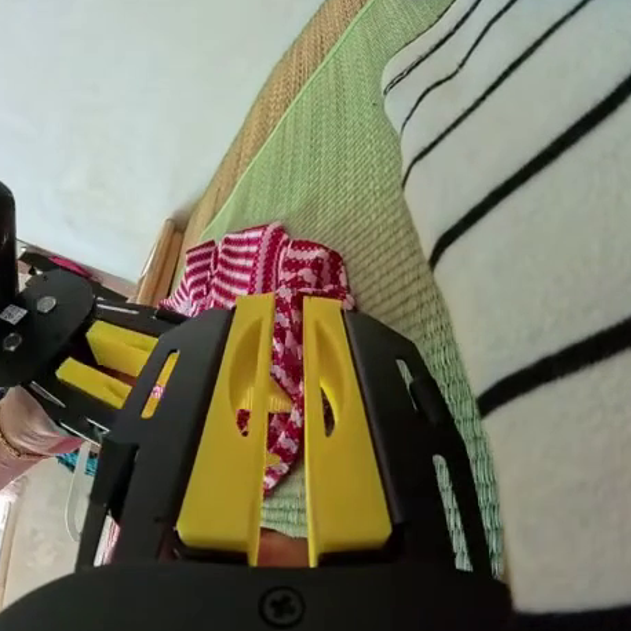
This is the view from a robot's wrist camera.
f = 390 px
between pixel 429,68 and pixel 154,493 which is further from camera Pixel 429,68.
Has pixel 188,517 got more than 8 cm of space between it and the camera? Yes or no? No.
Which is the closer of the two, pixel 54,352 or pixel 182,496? Pixel 182,496.
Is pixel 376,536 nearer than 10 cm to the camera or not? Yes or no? Yes.
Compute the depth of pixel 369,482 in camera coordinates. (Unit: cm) 7.0 cm.
